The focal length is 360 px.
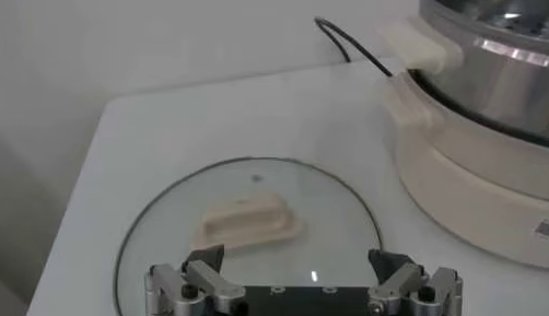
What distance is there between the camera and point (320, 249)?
1.204 feet

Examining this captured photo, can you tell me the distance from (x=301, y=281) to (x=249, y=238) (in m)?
0.065

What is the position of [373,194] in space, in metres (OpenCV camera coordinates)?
(0.117, 0.043, 0.423)

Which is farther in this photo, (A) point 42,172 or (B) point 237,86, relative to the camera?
(A) point 42,172

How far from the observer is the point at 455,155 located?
0.326 metres

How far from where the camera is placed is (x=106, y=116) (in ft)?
1.936

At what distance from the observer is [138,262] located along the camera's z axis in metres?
0.370

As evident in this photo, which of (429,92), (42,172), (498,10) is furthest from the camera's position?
(42,172)

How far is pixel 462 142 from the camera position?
0.312 meters

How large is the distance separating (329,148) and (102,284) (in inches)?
12.39

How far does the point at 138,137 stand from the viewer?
21.26 inches

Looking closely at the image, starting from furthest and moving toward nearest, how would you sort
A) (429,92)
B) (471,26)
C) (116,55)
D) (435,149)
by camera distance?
(116,55) > (435,149) > (429,92) > (471,26)

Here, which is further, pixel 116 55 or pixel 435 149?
pixel 116 55

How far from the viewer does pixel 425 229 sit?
380 mm

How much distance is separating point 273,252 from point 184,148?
0.723 ft

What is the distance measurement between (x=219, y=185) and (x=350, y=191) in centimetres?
15.9

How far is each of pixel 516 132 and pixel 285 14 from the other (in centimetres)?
42.9

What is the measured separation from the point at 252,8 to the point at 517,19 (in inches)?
14.56

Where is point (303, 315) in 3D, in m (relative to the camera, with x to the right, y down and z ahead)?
(0.012, 0.064, 0.144)

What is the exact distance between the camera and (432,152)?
35.0cm

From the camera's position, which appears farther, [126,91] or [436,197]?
[126,91]

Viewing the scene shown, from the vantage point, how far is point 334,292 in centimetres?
16.0

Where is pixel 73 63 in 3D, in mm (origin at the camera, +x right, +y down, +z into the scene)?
(-327, -153, 591)
